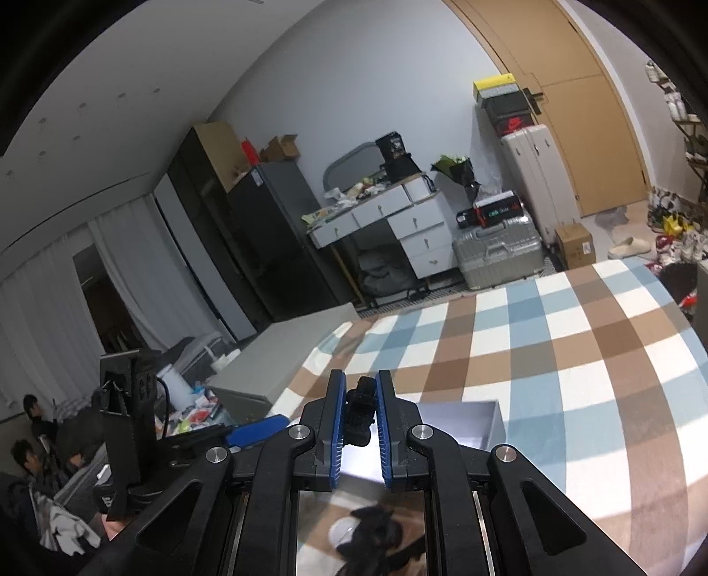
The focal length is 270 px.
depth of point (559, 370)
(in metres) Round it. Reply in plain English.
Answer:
Point (559, 370) sits 0.3 m from the camera.
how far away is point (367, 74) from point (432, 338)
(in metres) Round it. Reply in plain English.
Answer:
Measured in 3D, the distance from point (432, 338) to point (367, 74) is 2.1 m.
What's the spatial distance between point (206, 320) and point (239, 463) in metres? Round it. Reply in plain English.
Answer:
Measured in 3D, the distance from point (206, 320) to point (239, 463) is 3.6 m.
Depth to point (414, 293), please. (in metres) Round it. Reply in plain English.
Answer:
Point (414, 293) is at a depth of 1.9 m.
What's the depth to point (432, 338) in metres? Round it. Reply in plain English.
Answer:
The estimated depth of point (432, 338) from the camera is 0.5 m.
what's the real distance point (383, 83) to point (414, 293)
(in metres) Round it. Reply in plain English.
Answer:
As the crow flies, point (383, 83) to point (414, 293) is 1.6 m.
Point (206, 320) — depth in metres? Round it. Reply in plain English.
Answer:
The distance between the camera and point (206, 320) comes out to 3.1 m.
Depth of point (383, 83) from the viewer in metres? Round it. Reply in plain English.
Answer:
The photo places point (383, 83) at a depth of 1.6 m.
